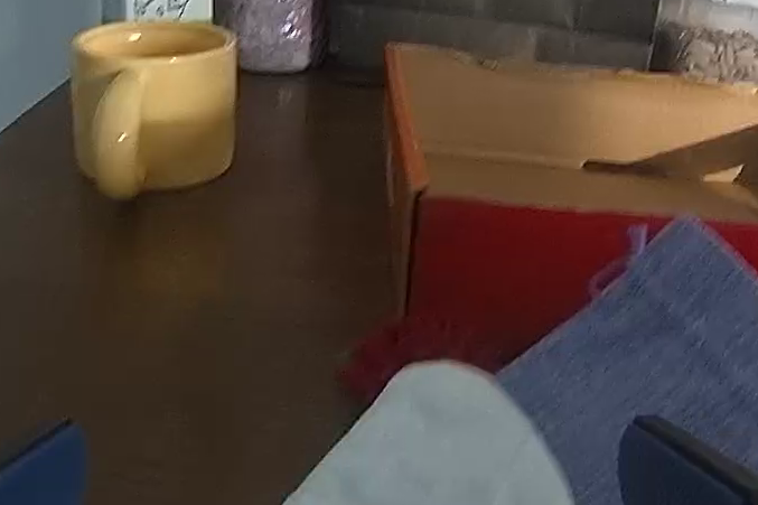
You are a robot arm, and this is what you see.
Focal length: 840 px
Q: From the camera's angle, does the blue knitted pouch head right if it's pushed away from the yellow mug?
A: Yes
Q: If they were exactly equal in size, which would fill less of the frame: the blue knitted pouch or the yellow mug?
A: The yellow mug
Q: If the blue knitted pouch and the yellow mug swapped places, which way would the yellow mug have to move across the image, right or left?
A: Right
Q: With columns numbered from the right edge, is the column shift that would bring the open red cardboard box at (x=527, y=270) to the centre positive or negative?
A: Positive
